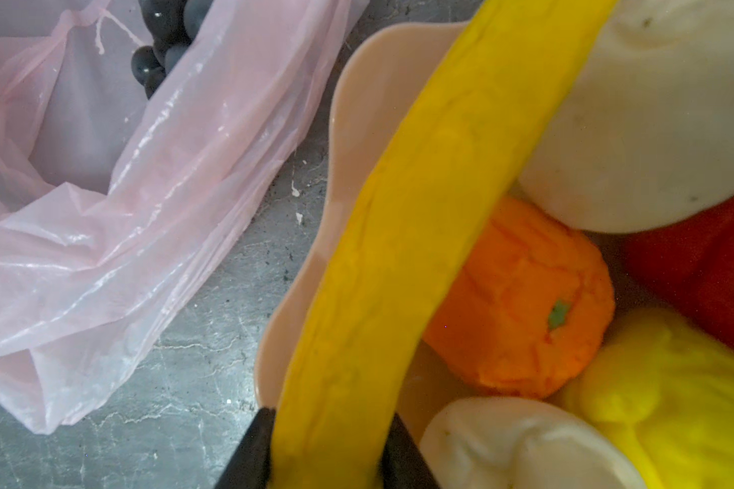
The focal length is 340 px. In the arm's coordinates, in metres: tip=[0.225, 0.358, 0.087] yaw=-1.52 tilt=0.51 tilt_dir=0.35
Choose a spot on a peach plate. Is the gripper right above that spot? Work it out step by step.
Peach plate: pixel (370, 101)
Spot straight below the gripper: (351, 340)
Error right in the image: about 0.013 m
Error up in the image: about 0.088 m
Image right, in the arm's axes = (cos(yaw), sin(yaw)) = (cos(-1.52), sin(-1.52)) = (0.051, -0.999)
Image up, in the arm's axes = (-sin(yaw), cos(yaw)) = (0.999, 0.051)
Move = error right * image right + error up * image up = 0.013 * (0.051, -0.999) + 0.088 * (0.999, 0.051) = (0.089, -0.008) m
Target = tip + move = (0.225, 0.358) + (0.089, -0.008) = (0.314, 0.350) m
Length of the move = sqrt(0.089^2 + (-0.008)^2) = 0.089 m
Lined up (within 0.02 m)? 0.089 >= 0.02, so no
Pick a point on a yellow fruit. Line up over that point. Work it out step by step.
Yellow fruit: pixel (705, 410)
Spot straight below the gripper: (351, 340)
Error right in the image: about 0.107 m
Error up in the image: about 0.002 m
Image right, in the arm's axes = (cos(yaw), sin(yaw)) = (cos(-1.52), sin(-1.52)) = (0.051, -0.999)
Image up, in the arm's axes = (-sin(yaw), cos(yaw)) = (0.999, 0.051)
Move = error right * image right + error up * image up = 0.107 * (0.051, -0.999) + 0.002 * (0.999, 0.051) = (0.007, -0.107) m
Target = tip + move = (0.225, 0.358) + (0.007, -0.107) = (0.232, 0.251) m
Length of the move = sqrt(0.007^2 + (-0.107)^2) = 0.107 m
Lined up already (within 0.02 m)? 0.107 >= 0.02, so no
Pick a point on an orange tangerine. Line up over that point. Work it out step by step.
Orange tangerine: pixel (526, 305)
Spot straight below the gripper: (351, 340)
Error right in the image: about 0.058 m
Error up in the image: about 0.030 m
Image right, in the arm's axes = (cos(yaw), sin(yaw)) = (cos(-1.52), sin(-1.52)) = (0.051, -0.999)
Image up, in the arm's axes = (-sin(yaw), cos(yaw)) = (0.999, 0.051)
Move = error right * image right + error up * image up = 0.058 * (0.051, -0.999) + 0.030 * (0.999, 0.051) = (0.033, -0.056) m
Target = tip + move = (0.225, 0.358) + (0.033, -0.056) = (0.258, 0.302) m
Length of the move = sqrt(0.033^2 + (-0.056)^2) = 0.065 m
Lined up already (within 0.02 m)? 0.065 >= 0.02, so no
